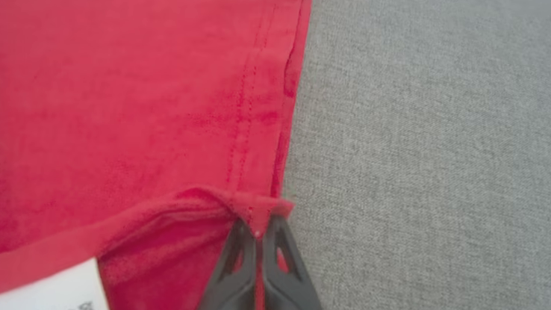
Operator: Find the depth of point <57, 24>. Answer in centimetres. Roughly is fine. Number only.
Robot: 17
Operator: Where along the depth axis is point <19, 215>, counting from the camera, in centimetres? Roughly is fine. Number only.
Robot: 12
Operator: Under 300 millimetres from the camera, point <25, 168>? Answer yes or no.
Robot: yes
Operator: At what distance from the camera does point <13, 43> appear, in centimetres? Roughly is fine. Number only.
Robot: 16
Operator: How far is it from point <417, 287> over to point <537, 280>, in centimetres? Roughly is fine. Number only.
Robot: 5
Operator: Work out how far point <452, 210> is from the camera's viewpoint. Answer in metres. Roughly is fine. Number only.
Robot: 0.15
